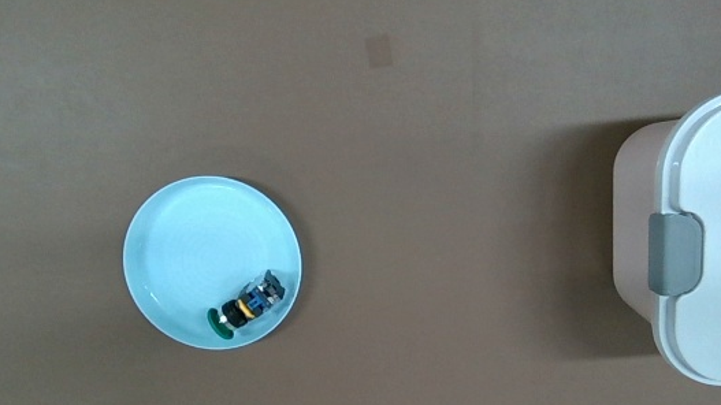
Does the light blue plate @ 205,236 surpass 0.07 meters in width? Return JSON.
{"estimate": true}

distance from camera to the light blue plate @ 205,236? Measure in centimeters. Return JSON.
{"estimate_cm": 55.8}

